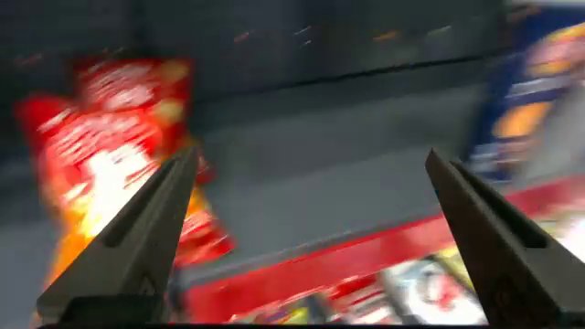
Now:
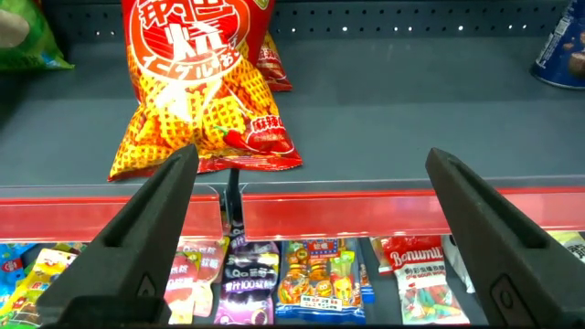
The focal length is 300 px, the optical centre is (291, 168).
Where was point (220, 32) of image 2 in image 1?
[147, 150]
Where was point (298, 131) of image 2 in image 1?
[227, 215]
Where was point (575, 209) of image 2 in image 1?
[446, 232]
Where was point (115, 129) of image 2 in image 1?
[45, 252]
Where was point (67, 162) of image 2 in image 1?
out of view
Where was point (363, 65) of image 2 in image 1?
[274, 142]
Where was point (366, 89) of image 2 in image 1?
[279, 164]
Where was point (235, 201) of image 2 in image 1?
[182, 295]
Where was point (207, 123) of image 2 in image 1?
hidden
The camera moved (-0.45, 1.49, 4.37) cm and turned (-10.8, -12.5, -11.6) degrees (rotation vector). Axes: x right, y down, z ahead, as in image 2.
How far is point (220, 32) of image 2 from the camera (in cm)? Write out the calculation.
Match in image 1: (147, 150)
Lens distortion: small
Without the rotation = (147, 150) rotated by (10.8, 12.5, 11.6) degrees = (229, 74)
Disparity in y = 74 - 32 = 42 px
Pixels from centre = 74 - 168 = -94 px
Depth = (focal length * move down - pixels from centre * move ahead) / disparity = (300 * 1.49 - (-94) * 4.37) / 42 = (447 - (-410.78)) / 42 = 857.78 / 42 = 20.4 cm
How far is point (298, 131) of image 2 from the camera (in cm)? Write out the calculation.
Match in image 1: (227, 215)
Lens distortion: small
Without the rotation = (227, 215) rotated by (10.8, 12.5, 11.6) degrees = (291, 151)
Disparity in y = 151 - 131 = 20 px
Pixels from centre = 151 - 168 = -17 px
Depth = (focal length * move down - pixels from centre * move ahead) / disparity = (300 * 1.49 - (-17) * 4.37) / 20 = (447 - (-74.29)) / 20 = 521.29 / 20 = 26.1 cm
